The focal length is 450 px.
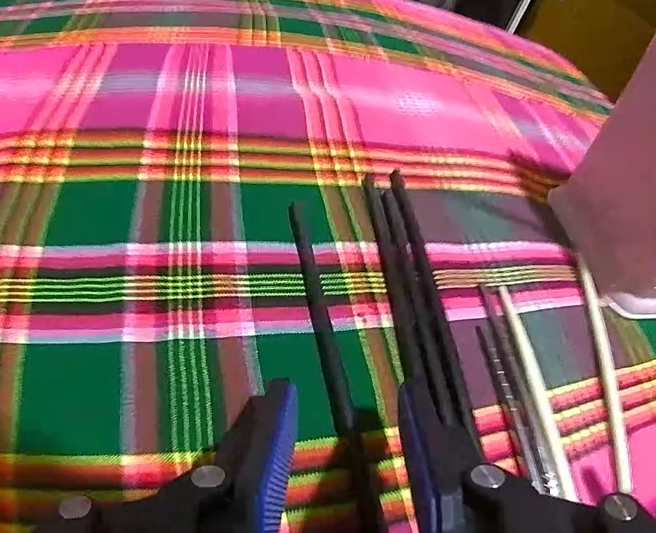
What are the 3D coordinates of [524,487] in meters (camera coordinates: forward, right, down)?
(0.070, 0.036, 0.041)

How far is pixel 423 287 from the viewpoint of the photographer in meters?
0.176

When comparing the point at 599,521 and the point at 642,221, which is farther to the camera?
the point at 642,221

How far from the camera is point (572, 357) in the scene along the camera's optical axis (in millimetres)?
174

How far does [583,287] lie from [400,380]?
120 mm

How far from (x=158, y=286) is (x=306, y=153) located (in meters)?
0.101

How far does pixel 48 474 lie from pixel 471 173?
0.240m

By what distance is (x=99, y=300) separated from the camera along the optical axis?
13.7 centimetres

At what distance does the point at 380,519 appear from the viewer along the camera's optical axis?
116 millimetres

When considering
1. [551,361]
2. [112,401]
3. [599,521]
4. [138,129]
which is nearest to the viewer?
[599,521]

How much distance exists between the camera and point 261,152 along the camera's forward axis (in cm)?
20.4

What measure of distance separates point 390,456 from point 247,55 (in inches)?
9.66

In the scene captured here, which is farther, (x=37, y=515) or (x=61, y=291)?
(x=61, y=291)

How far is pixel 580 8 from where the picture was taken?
3.905 ft

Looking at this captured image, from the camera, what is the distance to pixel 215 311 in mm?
147

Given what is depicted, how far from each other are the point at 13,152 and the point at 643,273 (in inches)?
12.41

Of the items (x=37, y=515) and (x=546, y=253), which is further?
(x=546, y=253)

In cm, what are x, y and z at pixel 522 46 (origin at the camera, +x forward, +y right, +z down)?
(50.9, 25.9, -30.0)

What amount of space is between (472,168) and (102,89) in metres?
0.212

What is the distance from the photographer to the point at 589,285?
7.84 inches

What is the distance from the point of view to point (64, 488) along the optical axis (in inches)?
3.86

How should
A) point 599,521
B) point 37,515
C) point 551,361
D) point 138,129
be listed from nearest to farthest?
point 599,521, point 37,515, point 551,361, point 138,129

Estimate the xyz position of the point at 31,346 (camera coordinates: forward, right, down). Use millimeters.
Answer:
(120, -96, 25)
